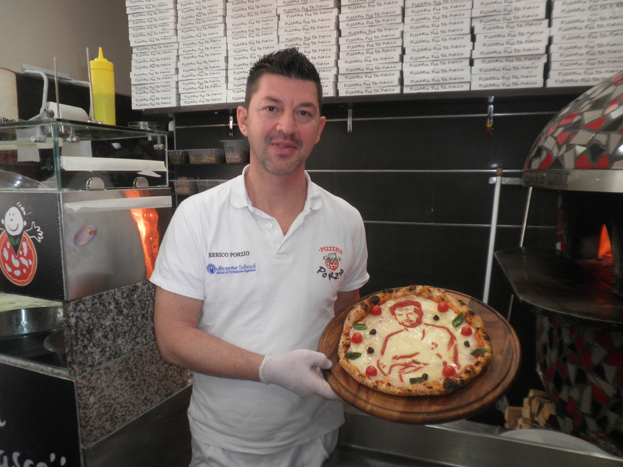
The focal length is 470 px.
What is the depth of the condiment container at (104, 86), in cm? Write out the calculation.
Opposite edges: (100, 47), (107, 124)
Actual span ≈ 23.4 cm
Apparent span = √((107 - 100)² + (124 - 47)²) = 77 px
Depth = focal length · actual span / apparent span = 470 · 23.4 / 77 = 142.8 cm
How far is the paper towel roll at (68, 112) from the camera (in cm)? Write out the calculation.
Opposite edges: (48, 108), (89, 117)
Actual span ≈ 14.9 cm
Apparent span = √((89 - 48)² + (117 - 108)²) = 42 px
Depth = focal length · actual span / apparent span = 470 · 14.9 / 42 = 166.7 cm
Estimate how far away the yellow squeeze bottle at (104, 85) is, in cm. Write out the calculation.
Opposite edges: (99, 47), (106, 124)
Actual span ≈ 23.3 cm
Apparent span = √((106 - 99)² + (124 - 47)²) = 77 px
Depth = focal length · actual span / apparent span = 470 · 23.3 / 77 = 142.2 cm
